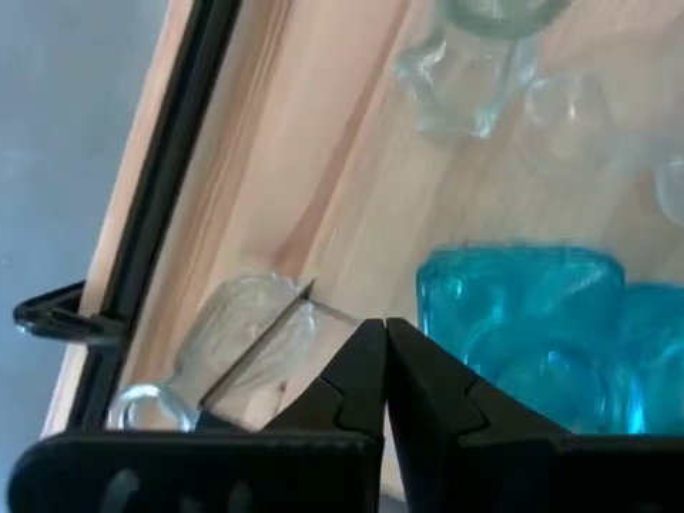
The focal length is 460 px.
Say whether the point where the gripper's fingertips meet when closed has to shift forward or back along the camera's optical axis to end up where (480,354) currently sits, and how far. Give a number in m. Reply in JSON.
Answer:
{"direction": "forward", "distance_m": 0.036}

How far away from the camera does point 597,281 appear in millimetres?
146

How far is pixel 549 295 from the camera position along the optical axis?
0.146 m

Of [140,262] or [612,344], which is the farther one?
[140,262]

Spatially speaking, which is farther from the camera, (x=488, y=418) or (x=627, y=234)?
(x=627, y=234)

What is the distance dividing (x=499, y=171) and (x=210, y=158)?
179 mm

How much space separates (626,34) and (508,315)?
16.2 centimetres

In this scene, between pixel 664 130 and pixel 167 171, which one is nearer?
pixel 664 130

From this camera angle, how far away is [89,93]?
120.9 centimetres

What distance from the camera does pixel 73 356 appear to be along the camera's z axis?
32.3 centimetres

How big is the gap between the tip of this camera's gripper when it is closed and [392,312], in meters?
0.144

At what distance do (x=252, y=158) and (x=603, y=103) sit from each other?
0.197 m

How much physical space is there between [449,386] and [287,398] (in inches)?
10.42

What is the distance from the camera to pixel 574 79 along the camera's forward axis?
0.719 ft

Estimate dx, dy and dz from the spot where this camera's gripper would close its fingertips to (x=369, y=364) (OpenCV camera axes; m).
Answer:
(-0.006, -0.002, -0.030)

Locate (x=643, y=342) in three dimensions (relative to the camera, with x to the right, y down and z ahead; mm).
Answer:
(105, 30, 157)

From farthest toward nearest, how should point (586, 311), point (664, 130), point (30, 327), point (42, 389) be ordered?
point (42, 389), point (30, 327), point (664, 130), point (586, 311)

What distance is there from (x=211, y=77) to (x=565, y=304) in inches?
9.63

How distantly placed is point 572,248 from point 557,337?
0.106 meters

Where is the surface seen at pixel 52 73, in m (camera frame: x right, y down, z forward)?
(-0.766, -0.484, 1.216)

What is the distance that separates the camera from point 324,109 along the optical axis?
0.925 ft

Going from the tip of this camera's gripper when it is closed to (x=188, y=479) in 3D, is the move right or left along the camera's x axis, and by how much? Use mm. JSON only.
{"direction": "left", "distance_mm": 23}

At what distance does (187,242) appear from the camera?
1.018 feet

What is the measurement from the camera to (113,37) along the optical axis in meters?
1.175

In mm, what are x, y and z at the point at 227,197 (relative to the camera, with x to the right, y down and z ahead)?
(-74, -38, 301)

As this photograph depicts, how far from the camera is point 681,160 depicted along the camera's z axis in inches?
8.51

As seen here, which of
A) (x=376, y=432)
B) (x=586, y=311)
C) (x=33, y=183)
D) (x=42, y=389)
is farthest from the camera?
(x=42, y=389)
